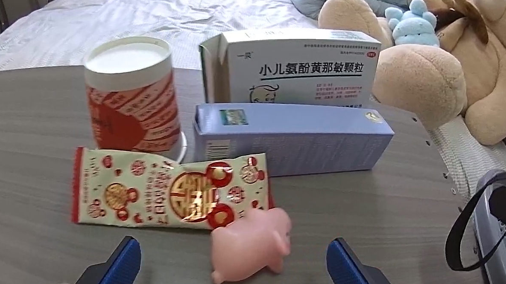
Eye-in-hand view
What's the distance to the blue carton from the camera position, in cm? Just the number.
16.4

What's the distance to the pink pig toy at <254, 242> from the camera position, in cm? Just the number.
12.5

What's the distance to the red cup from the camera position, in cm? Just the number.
11.9

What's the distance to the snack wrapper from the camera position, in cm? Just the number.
14.7

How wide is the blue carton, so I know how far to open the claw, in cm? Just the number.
5.1

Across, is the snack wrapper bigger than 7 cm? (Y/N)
N.

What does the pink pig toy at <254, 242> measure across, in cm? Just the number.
4.1

